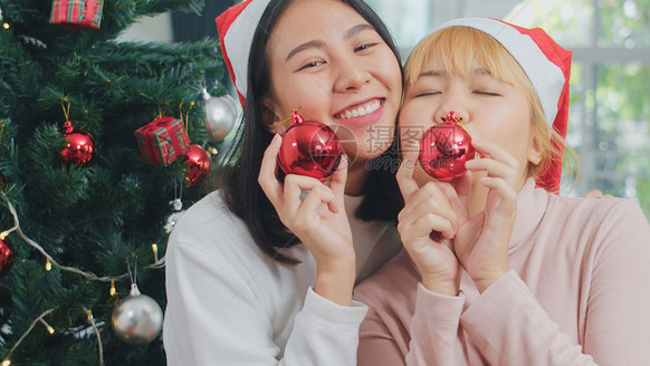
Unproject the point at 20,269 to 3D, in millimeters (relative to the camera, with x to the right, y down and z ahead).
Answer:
(-547, 155, 1386)

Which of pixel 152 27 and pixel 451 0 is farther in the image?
pixel 152 27

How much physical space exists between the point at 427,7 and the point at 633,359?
0.55m

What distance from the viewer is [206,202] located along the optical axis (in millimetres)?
1124

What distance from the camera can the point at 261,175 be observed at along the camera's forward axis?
900mm

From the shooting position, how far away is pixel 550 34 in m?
1.03

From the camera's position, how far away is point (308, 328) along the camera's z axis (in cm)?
90

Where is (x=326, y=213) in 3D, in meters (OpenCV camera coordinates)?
(0.00, 0.04, 0.89)

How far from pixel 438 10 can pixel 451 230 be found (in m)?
0.34

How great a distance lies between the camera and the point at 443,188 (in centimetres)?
83

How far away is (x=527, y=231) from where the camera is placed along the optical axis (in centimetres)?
98

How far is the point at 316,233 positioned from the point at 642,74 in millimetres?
4092

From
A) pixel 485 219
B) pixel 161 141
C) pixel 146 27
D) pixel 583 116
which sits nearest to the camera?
pixel 485 219

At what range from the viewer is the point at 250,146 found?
1.08 m

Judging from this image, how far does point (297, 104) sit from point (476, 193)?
0.84ft

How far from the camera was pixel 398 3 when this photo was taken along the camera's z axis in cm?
93

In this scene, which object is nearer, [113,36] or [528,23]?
[528,23]

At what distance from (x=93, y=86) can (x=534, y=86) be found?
85 centimetres

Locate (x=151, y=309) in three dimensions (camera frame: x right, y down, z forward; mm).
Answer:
(-315, 230, 1383)

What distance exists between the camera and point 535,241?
98 cm

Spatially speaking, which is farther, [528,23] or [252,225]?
[252,225]

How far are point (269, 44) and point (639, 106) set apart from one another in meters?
4.10

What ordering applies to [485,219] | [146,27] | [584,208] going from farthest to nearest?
[146,27] > [584,208] > [485,219]
